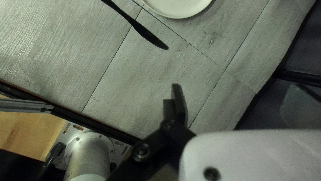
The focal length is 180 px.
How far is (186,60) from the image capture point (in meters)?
0.512

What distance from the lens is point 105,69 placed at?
456 mm

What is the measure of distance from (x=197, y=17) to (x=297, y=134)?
18.32 inches

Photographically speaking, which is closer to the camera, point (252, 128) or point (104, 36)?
point (104, 36)

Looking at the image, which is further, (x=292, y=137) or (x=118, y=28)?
(x=118, y=28)

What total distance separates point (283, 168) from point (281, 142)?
0.047 feet

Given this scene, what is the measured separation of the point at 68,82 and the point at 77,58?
61 millimetres

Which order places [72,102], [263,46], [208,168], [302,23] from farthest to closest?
[302,23], [263,46], [72,102], [208,168]

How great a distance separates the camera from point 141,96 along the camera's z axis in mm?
501

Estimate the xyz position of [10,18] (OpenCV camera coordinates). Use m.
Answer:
(-0.310, -0.148, 0.377)

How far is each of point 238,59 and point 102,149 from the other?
46.6cm

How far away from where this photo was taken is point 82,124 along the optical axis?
45.8 cm

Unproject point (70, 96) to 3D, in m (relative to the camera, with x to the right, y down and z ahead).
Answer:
(-0.218, 0.017, 0.448)

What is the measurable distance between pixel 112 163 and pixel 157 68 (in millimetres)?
304

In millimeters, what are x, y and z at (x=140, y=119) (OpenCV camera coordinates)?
(-48, 87, 518)

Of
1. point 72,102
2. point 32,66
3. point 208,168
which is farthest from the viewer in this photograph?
point 72,102

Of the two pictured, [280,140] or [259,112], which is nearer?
[280,140]

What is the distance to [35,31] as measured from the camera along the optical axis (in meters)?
0.395

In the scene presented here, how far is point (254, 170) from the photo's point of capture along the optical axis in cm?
6.6

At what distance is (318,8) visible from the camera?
2.029 ft

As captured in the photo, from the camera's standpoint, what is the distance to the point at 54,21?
0.400 meters

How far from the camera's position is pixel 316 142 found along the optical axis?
0.076 metres

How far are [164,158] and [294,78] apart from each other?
72.4 cm
